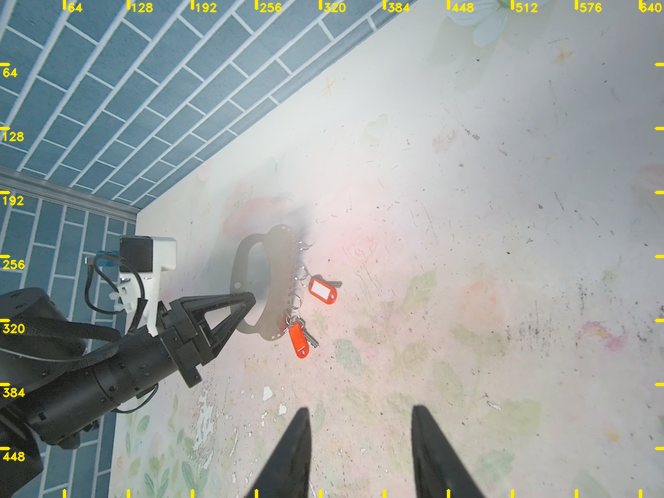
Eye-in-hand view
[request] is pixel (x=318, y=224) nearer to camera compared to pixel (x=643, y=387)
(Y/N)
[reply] N
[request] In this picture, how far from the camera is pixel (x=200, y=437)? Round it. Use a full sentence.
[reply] Relative to the camera, pixel (x=200, y=437) sits at a depth of 47 cm.
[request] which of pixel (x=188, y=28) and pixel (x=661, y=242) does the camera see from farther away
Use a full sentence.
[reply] Of pixel (x=188, y=28) and pixel (x=661, y=242), the one with the larger depth is pixel (x=188, y=28).
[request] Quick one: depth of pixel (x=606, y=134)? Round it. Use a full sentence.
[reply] The distance from the camera to pixel (x=606, y=134) is 23 cm.
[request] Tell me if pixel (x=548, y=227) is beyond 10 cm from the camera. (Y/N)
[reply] Y
